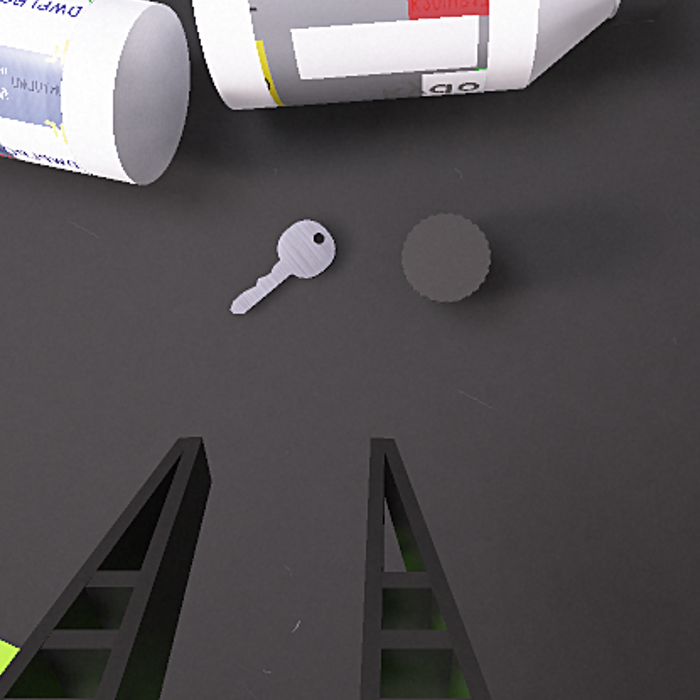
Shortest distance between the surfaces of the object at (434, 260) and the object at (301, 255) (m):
0.024 m
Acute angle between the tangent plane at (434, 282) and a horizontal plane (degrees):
0 deg
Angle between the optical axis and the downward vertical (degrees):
7 deg
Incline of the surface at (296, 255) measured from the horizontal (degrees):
0 deg
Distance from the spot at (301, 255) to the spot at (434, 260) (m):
0.053 m
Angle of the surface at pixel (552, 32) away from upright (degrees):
27 deg
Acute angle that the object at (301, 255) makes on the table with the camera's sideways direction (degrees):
40 deg
